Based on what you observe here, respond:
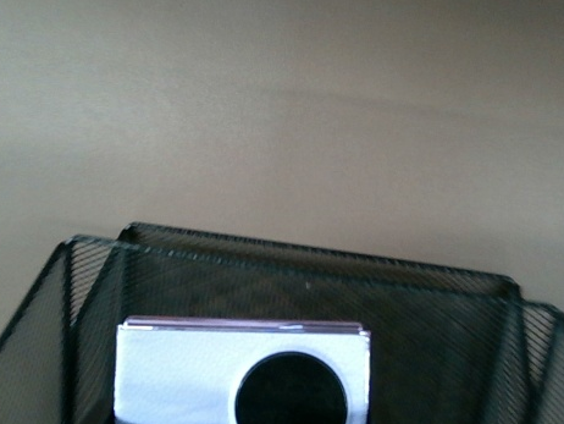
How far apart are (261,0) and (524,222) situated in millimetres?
199

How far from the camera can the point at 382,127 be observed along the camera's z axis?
0.914 feet

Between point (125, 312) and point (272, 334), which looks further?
point (125, 312)

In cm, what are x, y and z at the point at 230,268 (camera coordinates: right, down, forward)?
(-3.2, 3.5, 29.0)

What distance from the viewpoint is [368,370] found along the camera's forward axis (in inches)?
5.26

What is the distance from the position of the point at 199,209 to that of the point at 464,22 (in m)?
0.186

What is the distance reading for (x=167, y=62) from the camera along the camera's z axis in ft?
0.943

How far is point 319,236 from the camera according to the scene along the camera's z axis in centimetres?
28.7

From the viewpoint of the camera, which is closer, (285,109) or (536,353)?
(536,353)

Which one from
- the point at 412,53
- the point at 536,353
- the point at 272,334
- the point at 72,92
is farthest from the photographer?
the point at 72,92

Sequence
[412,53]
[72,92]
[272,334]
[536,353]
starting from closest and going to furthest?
[272,334] → [536,353] → [412,53] → [72,92]

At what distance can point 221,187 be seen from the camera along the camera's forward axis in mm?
290

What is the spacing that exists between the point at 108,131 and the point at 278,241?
0.126m

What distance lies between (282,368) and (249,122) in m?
0.183

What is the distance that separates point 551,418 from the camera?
21.5 centimetres

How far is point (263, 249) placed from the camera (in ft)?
0.948

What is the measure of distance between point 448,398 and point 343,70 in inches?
8.24

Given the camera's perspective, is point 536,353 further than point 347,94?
No

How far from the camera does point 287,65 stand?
281 mm

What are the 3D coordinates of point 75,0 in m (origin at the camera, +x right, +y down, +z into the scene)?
(-0.124, -0.127, 0.290)

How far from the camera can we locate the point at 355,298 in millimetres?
285

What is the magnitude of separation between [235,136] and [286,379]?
183mm

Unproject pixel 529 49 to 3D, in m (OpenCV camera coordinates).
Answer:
(0.137, -0.090, 0.268)
